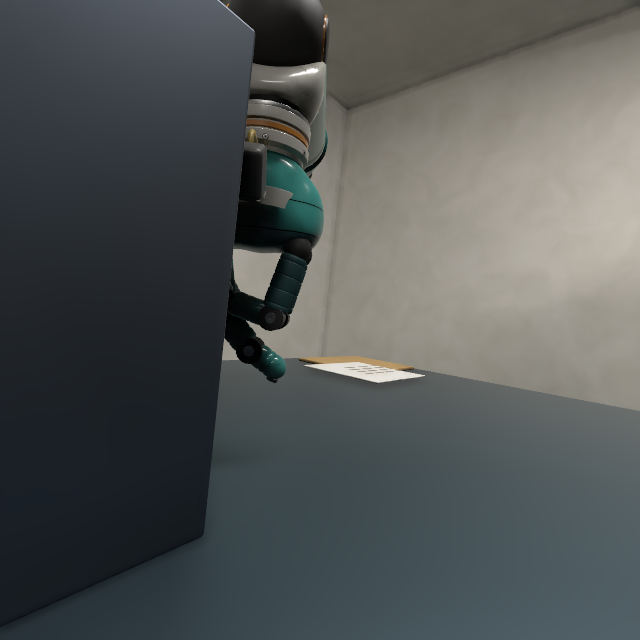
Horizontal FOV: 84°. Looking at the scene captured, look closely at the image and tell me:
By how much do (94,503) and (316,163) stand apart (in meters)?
0.430

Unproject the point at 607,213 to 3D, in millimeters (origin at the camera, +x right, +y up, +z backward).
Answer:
(2057, 762, -2558)

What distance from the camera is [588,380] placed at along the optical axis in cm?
257.1

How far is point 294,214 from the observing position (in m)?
0.232

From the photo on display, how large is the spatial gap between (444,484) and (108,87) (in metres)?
0.288

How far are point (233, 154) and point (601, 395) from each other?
124.59 inches

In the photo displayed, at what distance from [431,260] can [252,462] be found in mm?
3385

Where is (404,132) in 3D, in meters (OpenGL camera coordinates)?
(0.864, 1.917, -3.656)

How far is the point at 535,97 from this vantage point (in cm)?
290.1

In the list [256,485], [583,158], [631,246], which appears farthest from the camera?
[583,158]

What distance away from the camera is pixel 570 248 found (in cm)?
268.8

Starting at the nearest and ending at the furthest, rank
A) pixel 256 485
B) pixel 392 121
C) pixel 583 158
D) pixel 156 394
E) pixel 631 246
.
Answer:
pixel 156 394
pixel 256 485
pixel 631 246
pixel 583 158
pixel 392 121

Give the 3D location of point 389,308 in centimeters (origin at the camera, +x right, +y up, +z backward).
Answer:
(70.9, 11.7, -364.6)

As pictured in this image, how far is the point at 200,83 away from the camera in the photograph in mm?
148

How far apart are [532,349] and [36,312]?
127.03 inches

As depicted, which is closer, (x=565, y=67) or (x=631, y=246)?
(x=631, y=246)

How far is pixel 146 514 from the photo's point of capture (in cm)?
14.7

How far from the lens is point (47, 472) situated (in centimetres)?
12.0

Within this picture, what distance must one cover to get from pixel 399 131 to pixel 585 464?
13.115 feet

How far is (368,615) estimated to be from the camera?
0.442 feet

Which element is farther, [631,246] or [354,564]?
[631,246]

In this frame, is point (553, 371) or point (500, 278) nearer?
point (553, 371)

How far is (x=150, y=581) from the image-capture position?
0.140m
